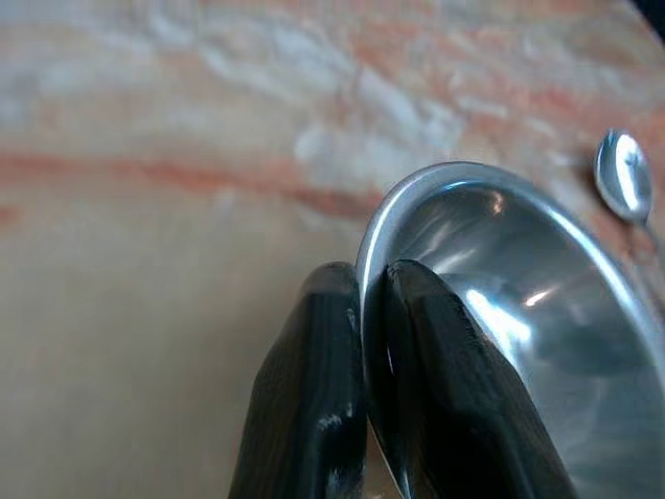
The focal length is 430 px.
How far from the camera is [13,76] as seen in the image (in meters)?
0.182

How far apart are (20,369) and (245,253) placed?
76mm

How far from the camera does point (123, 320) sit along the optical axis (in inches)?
5.34

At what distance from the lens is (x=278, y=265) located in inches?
6.33

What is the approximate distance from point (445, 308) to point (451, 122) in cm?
19.8

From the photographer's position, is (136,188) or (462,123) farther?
(462,123)

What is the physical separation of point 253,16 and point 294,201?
0.145 m

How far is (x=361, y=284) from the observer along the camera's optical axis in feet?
0.300

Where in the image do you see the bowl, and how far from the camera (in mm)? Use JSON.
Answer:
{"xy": [520, 313], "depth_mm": 161}

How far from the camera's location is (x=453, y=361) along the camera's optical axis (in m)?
0.062

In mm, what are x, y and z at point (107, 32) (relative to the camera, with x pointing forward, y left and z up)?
(213, 114, 110)

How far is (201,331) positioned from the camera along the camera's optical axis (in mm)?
139

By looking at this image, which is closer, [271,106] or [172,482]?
[172,482]

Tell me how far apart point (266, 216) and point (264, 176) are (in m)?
0.022

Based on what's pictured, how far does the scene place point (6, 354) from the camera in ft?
0.402

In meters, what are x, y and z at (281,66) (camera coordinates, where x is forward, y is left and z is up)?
(0.233, 0.028, 0.101)

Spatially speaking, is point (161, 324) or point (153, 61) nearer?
point (161, 324)

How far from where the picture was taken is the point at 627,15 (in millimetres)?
431
